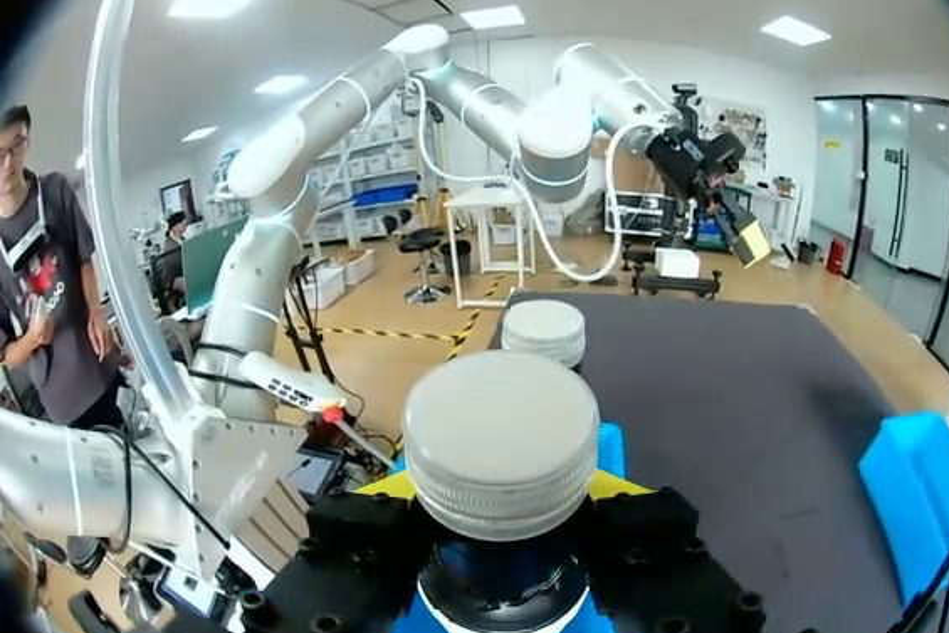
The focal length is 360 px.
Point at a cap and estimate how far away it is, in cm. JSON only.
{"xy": [501, 425], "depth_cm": 7.1}
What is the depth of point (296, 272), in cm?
102.3
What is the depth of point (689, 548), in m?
0.066
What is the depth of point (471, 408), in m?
0.074
